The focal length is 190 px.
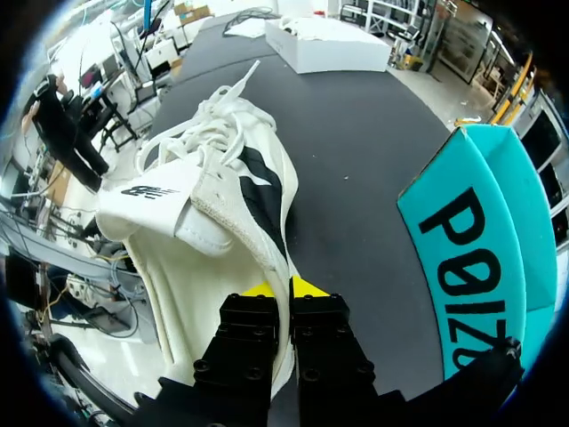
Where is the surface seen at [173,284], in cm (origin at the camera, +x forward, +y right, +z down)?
(13.6, -9.9, 6.6)

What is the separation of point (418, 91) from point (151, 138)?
2.829 meters

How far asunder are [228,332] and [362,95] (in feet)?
1.526

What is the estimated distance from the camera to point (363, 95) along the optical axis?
0.347 m

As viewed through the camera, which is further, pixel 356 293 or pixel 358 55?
pixel 358 55

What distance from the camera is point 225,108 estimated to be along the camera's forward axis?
0.152m

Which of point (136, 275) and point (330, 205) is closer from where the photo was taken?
point (330, 205)

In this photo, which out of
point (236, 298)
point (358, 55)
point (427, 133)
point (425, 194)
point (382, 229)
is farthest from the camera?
point (358, 55)

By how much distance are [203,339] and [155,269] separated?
80 millimetres

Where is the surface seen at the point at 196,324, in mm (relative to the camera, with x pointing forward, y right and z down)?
(140, -84, 108)

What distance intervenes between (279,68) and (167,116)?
12.77 inches

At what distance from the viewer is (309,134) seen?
0.985 feet

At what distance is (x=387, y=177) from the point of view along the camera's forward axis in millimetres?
261

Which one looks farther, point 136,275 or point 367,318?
point 136,275

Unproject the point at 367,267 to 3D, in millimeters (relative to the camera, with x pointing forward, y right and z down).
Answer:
(214, 103, 72)

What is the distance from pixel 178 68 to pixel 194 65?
2.106 m

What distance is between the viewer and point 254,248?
9.0 cm

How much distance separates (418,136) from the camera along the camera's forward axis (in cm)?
29.6

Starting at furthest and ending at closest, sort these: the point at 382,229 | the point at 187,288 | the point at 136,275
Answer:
the point at 136,275
the point at 382,229
the point at 187,288

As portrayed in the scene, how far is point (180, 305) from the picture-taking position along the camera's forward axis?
0.453ft

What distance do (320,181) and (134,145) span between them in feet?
7.046

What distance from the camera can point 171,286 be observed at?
13.5cm

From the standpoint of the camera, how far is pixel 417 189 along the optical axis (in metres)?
0.191
